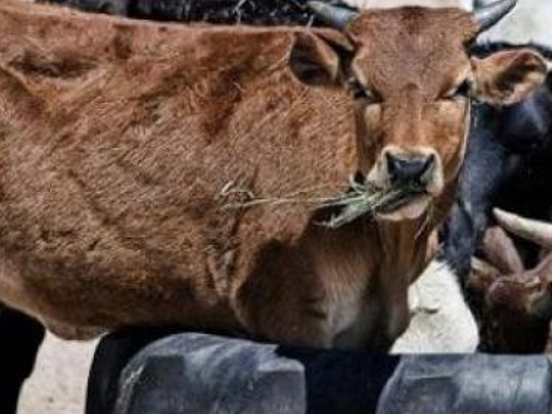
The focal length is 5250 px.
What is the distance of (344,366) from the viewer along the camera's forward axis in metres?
11.6

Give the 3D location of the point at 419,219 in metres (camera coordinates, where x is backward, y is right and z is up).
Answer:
(-12.87, 0.35, -0.03)

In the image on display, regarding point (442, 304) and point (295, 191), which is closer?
point (295, 191)

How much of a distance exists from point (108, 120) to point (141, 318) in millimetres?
556

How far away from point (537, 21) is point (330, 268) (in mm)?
8503

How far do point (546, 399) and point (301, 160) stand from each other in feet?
7.23

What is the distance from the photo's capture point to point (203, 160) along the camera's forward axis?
44.5ft

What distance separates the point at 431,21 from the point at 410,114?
476 mm

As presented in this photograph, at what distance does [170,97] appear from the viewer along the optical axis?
44.9ft

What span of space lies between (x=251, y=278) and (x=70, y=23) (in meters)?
1.10

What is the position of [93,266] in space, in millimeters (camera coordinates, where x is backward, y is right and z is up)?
(-13761, -479, -156)

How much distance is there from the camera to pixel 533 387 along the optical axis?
11358mm

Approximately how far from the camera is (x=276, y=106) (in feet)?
44.6

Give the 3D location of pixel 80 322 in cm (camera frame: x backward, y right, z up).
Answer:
(-1406, -52, -31)

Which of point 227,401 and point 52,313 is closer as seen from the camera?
point 227,401

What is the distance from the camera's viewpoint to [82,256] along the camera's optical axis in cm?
1377

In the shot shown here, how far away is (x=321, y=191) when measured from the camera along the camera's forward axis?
13.2 meters

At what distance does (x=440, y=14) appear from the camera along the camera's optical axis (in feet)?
41.4

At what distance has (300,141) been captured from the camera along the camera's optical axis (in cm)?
1347

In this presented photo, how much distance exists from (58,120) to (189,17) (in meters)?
4.49
